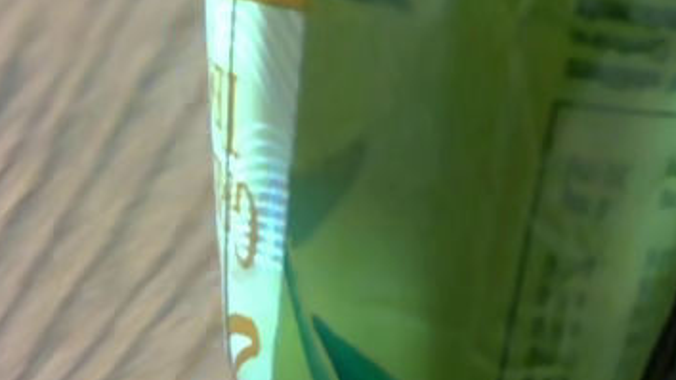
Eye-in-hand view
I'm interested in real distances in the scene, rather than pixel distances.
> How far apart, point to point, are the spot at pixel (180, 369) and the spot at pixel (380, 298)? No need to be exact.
Somewhere around 3 in.
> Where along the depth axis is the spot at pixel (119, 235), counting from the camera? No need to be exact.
Close to 5 in.
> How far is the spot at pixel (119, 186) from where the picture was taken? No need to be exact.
About 5 in.
